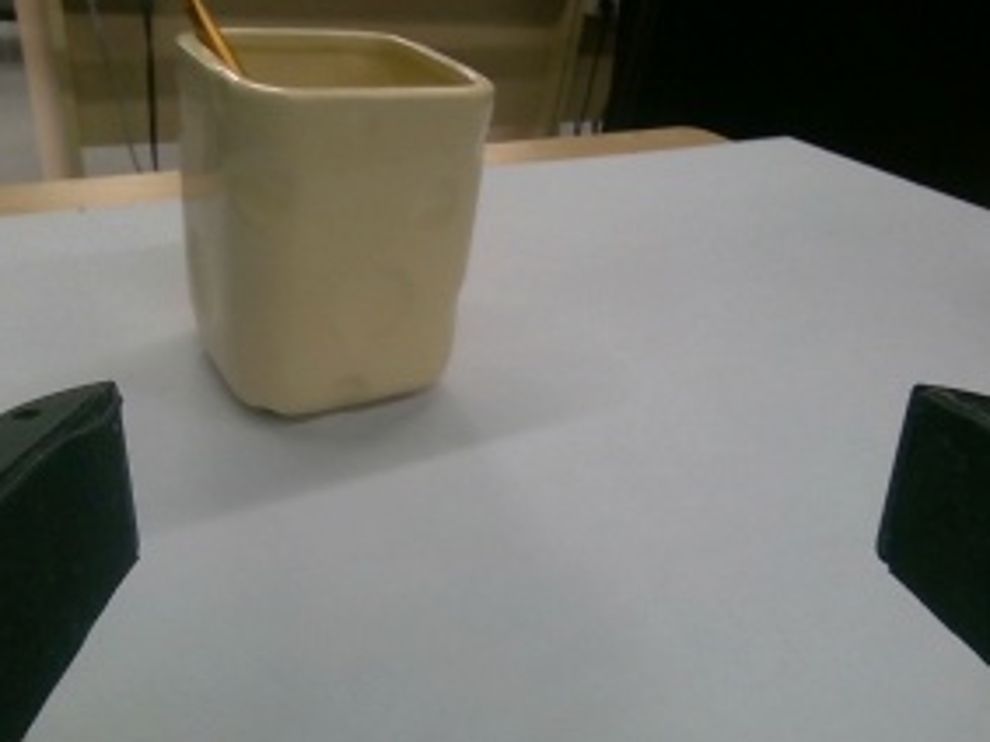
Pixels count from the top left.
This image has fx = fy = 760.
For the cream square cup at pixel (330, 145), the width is 9.5 cm.
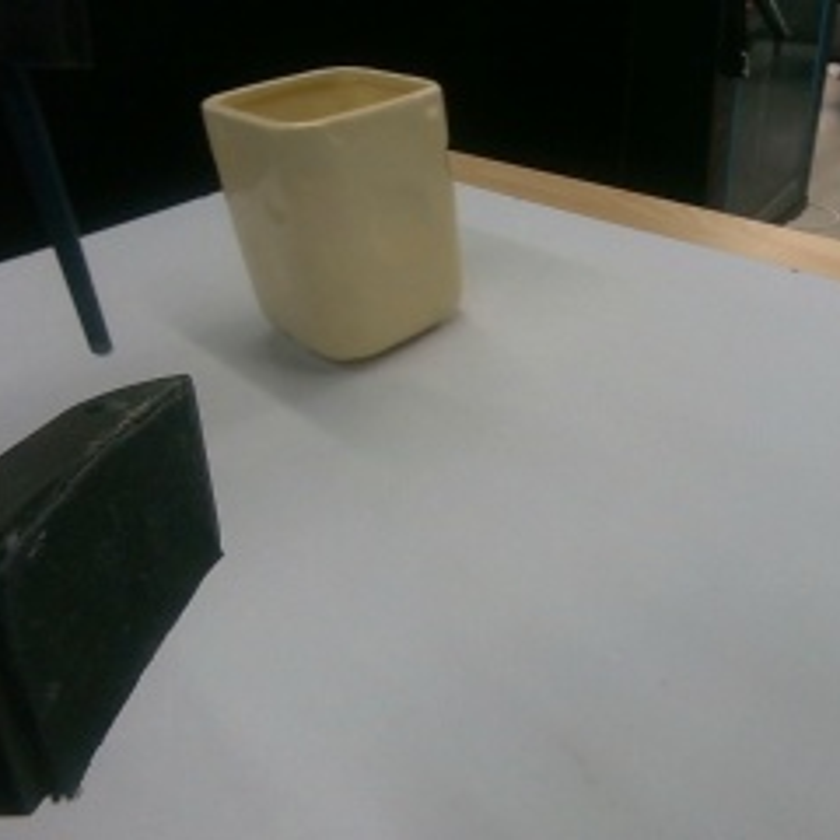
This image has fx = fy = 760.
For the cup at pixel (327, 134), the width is 9.6 cm.
